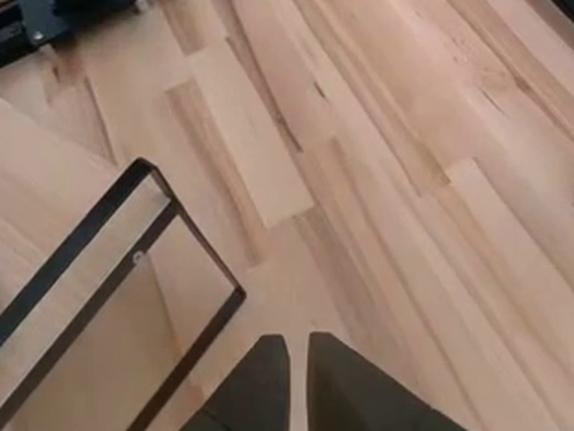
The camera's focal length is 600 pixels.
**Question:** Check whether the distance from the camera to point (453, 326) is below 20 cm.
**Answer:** no

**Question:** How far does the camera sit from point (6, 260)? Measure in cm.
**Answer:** 30.6 cm

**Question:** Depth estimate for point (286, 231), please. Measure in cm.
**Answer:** 45.6 cm

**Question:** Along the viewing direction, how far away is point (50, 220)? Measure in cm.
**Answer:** 31.4 cm

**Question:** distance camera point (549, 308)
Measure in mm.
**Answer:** 396 mm

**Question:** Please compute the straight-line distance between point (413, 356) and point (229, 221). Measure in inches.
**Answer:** 6.8 in

